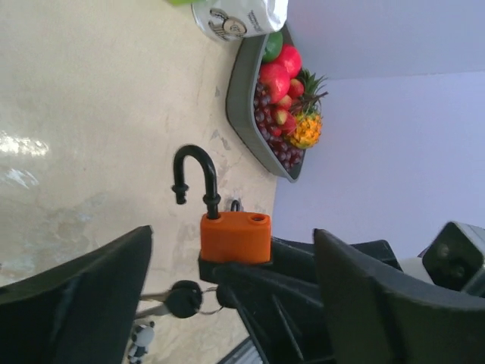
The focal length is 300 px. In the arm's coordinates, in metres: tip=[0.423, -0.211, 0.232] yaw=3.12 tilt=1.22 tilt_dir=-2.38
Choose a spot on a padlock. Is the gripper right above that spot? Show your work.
Padlock: pixel (234, 237)
Spot straight below the gripper: (7, 198)
Gap right in the image: about 0.020 m
Gap up in the image: about -0.009 m
Image right, in the arm's axes = (cos(yaw), sin(yaw)) = (cos(3.12), sin(3.12)) = (-1.000, 0.022)
Image up, in the arm's axes = (-sin(yaw), cos(yaw)) = (-0.022, -1.000)
Move = gap right * image right + gap up * image up = 0.020 * (-1.000, 0.022) + (-0.009) * (-0.022, -1.000) = (-0.020, 0.009) m
New position = tip + move = (0.423, -0.211) + (-0.020, 0.009) = (0.403, -0.202) m
Distance to move = sqrt((-0.020)^2 + 0.009^2) = 0.022 m
Lined up (within 0.02 m)? 0.022 >= 0.02, so no
